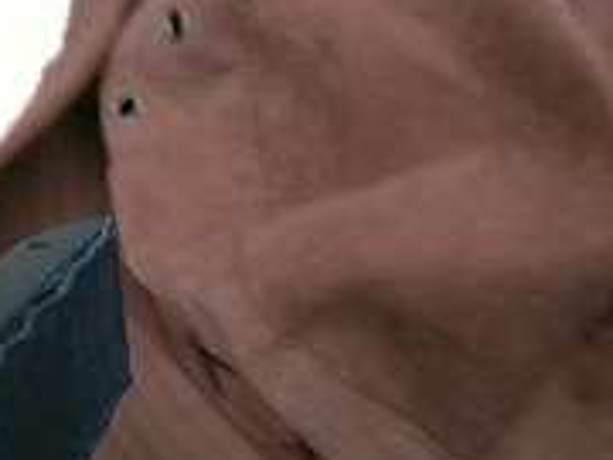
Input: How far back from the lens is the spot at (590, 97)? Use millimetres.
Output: 123 millimetres
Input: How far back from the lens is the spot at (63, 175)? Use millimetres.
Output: 193 millimetres
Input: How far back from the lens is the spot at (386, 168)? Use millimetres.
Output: 152 millimetres
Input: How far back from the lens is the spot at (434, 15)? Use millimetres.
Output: 141 millimetres
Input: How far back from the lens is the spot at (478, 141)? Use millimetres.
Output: 140 millimetres
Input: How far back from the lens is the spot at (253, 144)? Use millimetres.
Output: 171 millimetres
